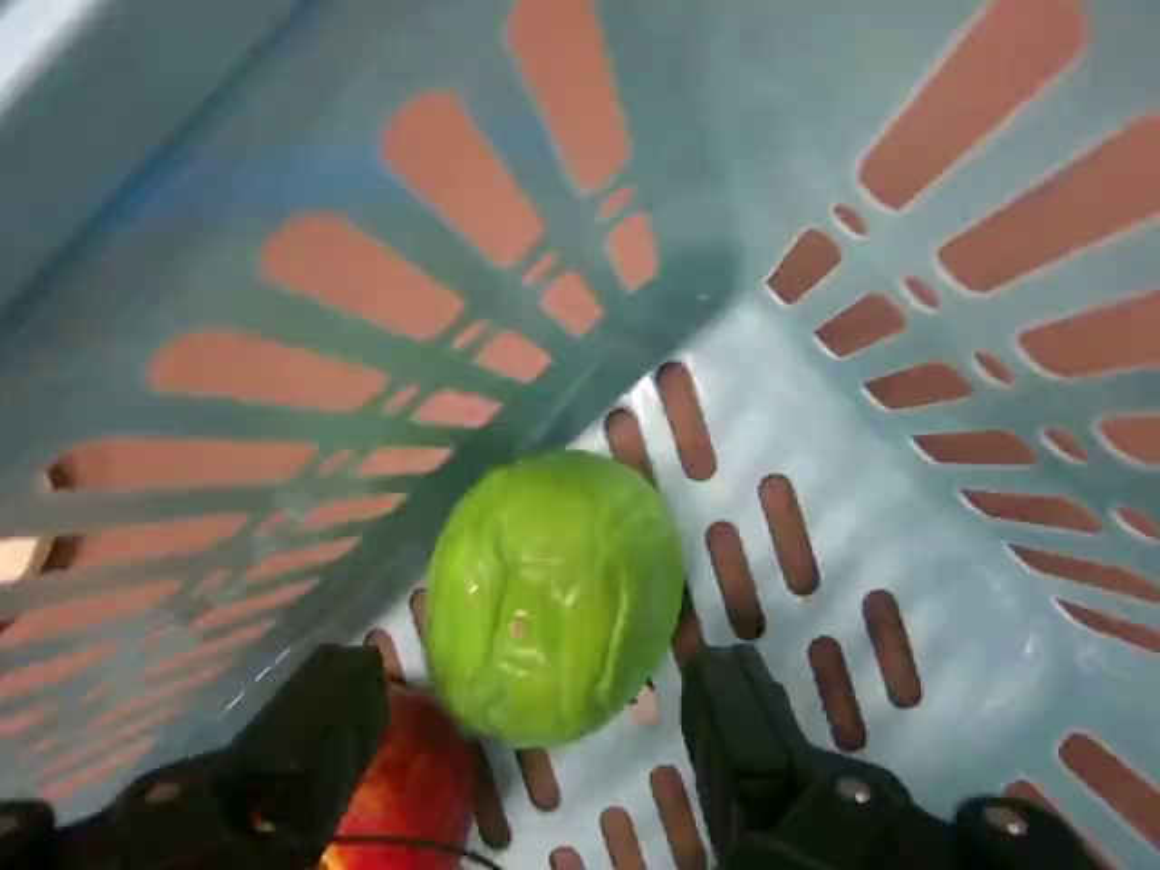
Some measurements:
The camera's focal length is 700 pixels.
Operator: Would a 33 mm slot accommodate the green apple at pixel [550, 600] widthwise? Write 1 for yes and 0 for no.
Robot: 0
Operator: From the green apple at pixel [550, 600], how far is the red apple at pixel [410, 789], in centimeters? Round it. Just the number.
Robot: 7
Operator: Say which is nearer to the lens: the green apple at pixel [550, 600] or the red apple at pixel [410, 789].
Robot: green apple
